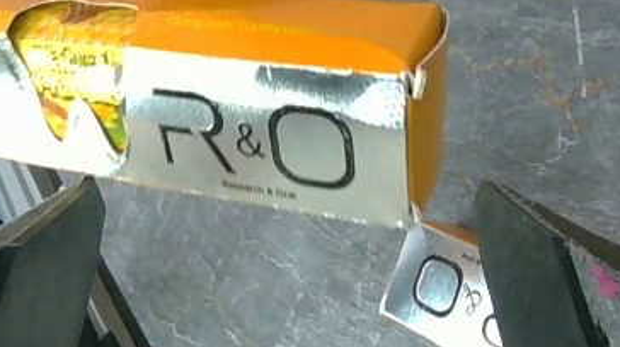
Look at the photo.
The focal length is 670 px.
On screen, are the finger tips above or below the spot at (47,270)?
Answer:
Above.
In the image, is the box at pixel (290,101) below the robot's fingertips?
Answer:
No.
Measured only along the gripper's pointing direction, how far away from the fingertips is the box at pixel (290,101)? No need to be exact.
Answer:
~32 mm.
